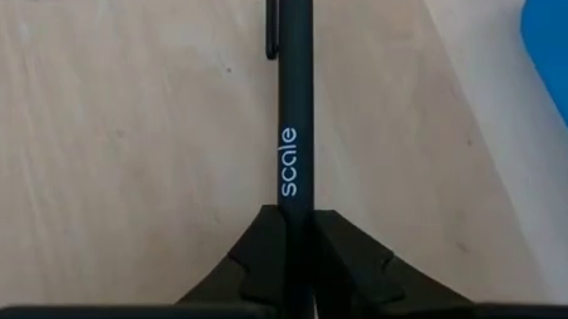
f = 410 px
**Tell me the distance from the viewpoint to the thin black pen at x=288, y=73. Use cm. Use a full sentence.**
The z-distance from the camera to the thin black pen at x=288, y=73 is 10cm.

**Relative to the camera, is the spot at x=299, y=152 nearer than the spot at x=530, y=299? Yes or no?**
yes

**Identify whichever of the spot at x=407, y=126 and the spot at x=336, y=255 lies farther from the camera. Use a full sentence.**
Of the two, the spot at x=407, y=126 and the spot at x=336, y=255, the farther is the spot at x=407, y=126.

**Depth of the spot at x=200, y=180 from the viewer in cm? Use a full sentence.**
From the look of it, the spot at x=200, y=180 is 12cm from the camera.

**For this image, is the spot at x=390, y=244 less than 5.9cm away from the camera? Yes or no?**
no

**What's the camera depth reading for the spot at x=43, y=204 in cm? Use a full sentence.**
The estimated depth of the spot at x=43, y=204 from the camera is 11cm.

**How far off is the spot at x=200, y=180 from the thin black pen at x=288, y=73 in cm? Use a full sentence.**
The thin black pen at x=288, y=73 and the spot at x=200, y=180 sit about 4cm from each other.

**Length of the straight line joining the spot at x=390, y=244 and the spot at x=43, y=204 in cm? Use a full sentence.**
Measured in 3D, the distance from the spot at x=390, y=244 to the spot at x=43, y=204 is 10cm.

